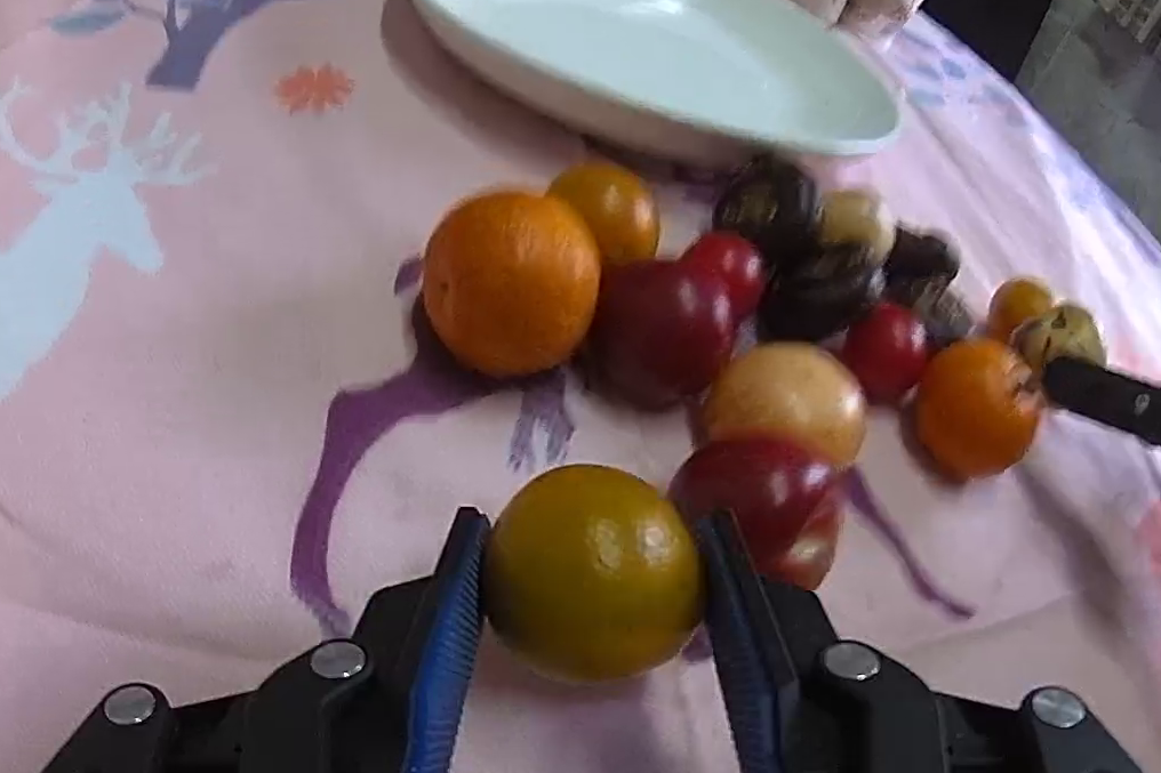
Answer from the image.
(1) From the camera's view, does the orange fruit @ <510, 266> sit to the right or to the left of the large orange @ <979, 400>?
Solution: left
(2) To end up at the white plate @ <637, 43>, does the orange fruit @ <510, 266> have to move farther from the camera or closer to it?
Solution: farther
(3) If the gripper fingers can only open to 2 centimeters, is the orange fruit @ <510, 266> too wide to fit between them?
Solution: yes
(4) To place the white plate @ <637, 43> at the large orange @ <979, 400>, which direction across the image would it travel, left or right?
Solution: right
